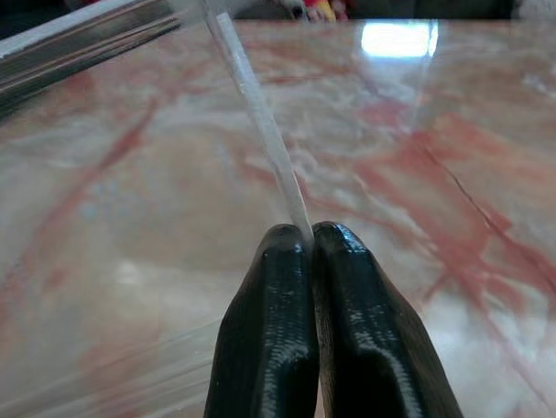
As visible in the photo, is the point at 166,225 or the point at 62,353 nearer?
the point at 62,353

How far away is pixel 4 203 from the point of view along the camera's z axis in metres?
0.258

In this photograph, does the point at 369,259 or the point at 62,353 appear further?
the point at 62,353

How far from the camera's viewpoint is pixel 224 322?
70mm

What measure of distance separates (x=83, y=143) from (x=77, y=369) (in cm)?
23.0

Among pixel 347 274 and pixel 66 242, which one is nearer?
pixel 347 274

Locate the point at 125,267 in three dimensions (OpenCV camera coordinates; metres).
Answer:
(-0.083, 0.032, 0.203)

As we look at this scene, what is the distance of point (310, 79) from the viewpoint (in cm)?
43.5

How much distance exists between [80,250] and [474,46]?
0.569m

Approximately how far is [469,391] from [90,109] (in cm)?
40.7

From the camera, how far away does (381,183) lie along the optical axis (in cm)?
25.8

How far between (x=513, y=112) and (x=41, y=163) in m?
0.419

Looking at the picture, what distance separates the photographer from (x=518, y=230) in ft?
0.709

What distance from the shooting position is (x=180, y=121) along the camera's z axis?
1.168ft

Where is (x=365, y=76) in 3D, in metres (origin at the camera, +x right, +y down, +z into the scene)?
(0.102, -0.155, 0.437)

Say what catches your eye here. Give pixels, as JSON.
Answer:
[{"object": "clear plastic wrapper", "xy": [258, 118]}]

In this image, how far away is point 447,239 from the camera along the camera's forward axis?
0.692 ft

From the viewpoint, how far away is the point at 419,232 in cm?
21.6
